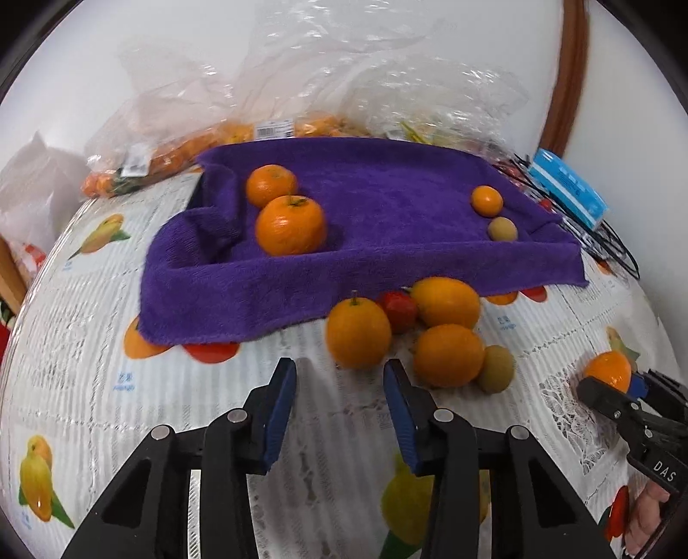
The distance from the camera to the spot at pixel 553,399 is 120mm.
The spot at pixel 452,91 sits 229mm from the camera.
The vector from the spot at pixel 340,324 to the spot at pixel 498,239 has a length of 176mm.
The distance from the camera to the spot at pixel 407,189 comes out to 255mm.
From where the picture was taken, the spot at pixel 498,239 is about 200mm away.
